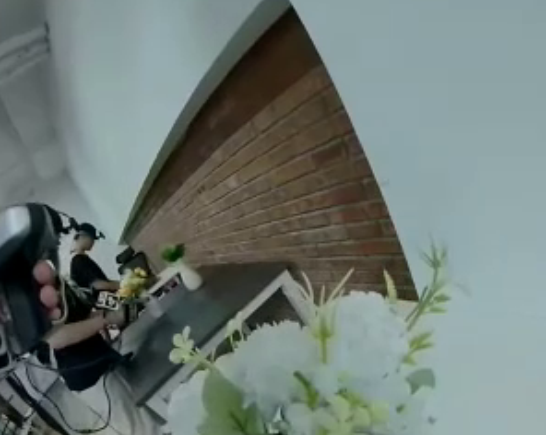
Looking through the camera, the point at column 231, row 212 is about 133.7 centimeters away.
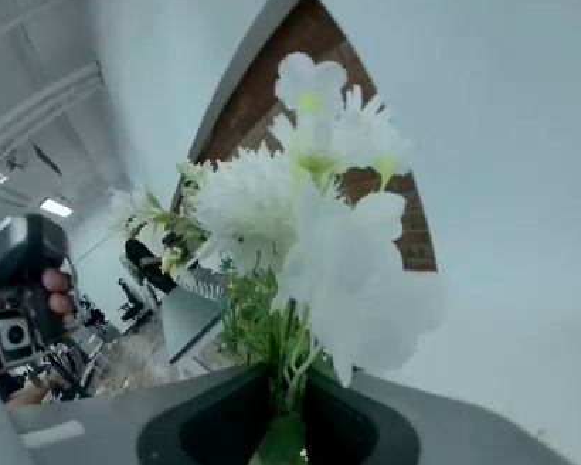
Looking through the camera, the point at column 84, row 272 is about 333.8 centimeters away.
